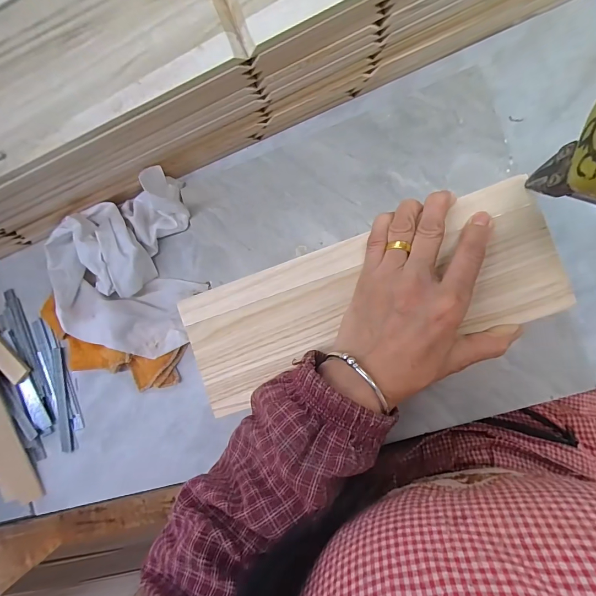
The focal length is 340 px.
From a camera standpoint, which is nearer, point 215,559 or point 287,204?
point 215,559

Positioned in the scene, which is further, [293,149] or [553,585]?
[293,149]

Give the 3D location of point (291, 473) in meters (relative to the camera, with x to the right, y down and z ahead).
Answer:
(-0.004, 0.098, 0.190)

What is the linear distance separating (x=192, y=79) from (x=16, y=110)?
0.13 m

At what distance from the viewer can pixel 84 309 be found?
1.135ft

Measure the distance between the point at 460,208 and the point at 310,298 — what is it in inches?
5.05

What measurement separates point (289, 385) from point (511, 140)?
0.29m

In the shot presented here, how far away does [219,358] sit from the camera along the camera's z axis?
28.1 centimetres

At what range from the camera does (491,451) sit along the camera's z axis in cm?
30.2

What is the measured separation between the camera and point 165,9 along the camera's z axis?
0.23 meters

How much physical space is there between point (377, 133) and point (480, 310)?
18.5 centimetres

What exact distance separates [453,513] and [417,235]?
0.16 m

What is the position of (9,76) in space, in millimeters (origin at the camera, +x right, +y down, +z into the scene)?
(-207, -158, 245)

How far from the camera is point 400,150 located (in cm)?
31.4

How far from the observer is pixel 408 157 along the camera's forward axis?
313 millimetres

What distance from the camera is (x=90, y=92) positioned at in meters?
0.24

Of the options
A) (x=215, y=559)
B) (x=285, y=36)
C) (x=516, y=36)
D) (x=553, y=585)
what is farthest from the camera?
(x=516, y=36)

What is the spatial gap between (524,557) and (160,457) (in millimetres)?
332

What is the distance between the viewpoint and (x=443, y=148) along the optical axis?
308mm

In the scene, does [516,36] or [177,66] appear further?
[516,36]

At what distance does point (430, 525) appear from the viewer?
16.6 centimetres

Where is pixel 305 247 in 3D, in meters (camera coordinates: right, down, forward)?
(0.007, -0.049, 0.331)

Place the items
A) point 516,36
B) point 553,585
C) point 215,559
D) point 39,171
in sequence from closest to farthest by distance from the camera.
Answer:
point 553,585, point 215,559, point 39,171, point 516,36
